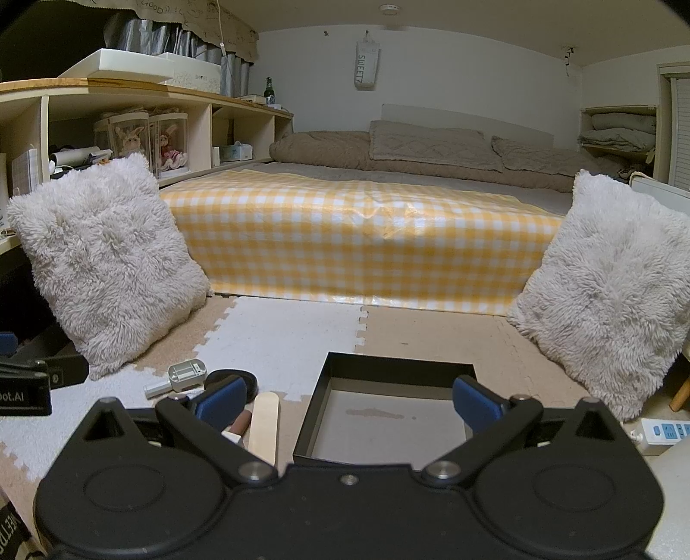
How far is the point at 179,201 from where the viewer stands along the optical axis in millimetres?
608

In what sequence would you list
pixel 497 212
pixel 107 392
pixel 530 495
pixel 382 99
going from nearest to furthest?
pixel 530 495
pixel 107 392
pixel 497 212
pixel 382 99

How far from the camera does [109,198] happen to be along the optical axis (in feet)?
1.432

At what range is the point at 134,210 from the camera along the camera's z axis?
484mm

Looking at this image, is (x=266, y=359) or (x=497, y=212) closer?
(x=266, y=359)

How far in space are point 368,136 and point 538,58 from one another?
4.362ft

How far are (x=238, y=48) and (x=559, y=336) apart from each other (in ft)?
6.762

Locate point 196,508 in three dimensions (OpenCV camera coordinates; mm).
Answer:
(-26, 36, 41)

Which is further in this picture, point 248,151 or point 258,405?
point 248,151

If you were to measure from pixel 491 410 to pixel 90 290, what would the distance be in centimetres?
56.0

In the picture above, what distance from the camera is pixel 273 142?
1569mm

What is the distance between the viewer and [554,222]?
1.844ft

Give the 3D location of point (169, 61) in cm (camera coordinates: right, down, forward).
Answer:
(-46.1, -60.0, 54.4)

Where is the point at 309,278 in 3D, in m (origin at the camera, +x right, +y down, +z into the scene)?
(-0.091, -0.042, 0.678)

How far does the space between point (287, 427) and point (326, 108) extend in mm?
1922

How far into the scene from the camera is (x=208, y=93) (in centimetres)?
85.0

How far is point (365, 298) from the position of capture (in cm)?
69.1

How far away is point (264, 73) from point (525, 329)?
2097 mm

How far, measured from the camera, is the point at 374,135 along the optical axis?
160.4 centimetres

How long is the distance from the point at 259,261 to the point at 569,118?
2.210 m

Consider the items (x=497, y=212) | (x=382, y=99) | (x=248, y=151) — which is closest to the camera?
(x=497, y=212)

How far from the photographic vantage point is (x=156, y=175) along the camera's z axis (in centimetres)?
81.2
